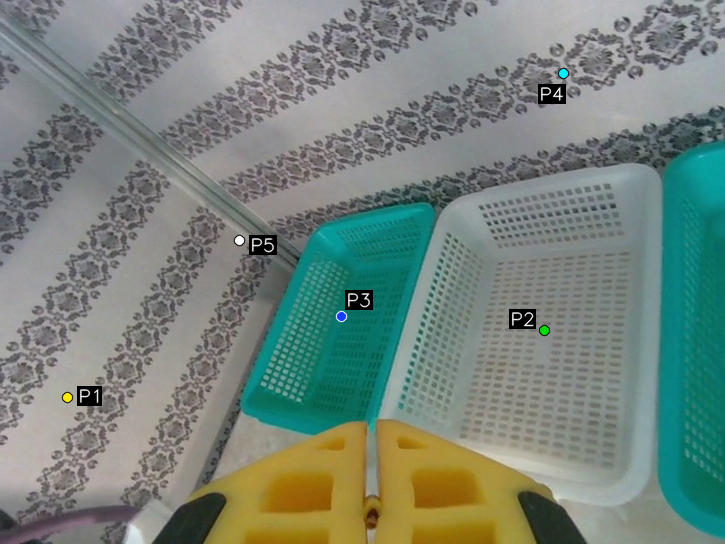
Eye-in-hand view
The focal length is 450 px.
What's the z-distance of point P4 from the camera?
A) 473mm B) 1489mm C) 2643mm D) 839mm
A)
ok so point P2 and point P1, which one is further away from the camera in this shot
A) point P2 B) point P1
B)
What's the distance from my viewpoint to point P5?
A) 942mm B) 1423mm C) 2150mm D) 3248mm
A)
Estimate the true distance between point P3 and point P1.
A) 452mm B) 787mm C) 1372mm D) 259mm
A)
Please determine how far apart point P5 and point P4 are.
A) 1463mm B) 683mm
B)
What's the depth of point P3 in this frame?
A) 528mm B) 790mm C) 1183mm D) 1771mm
B)
